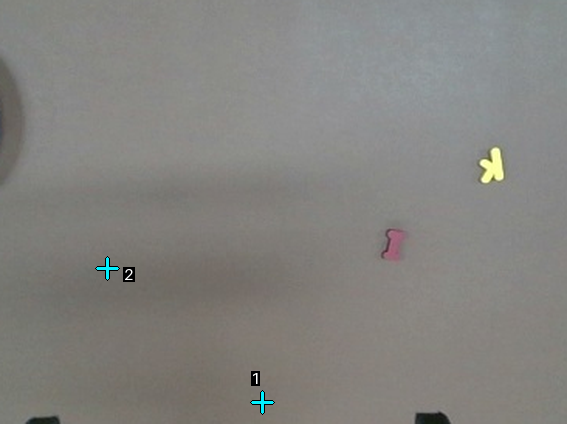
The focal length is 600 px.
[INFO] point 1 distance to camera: 26.1 inches
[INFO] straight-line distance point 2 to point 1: 8.8 inches
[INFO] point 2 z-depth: 25.4 inches
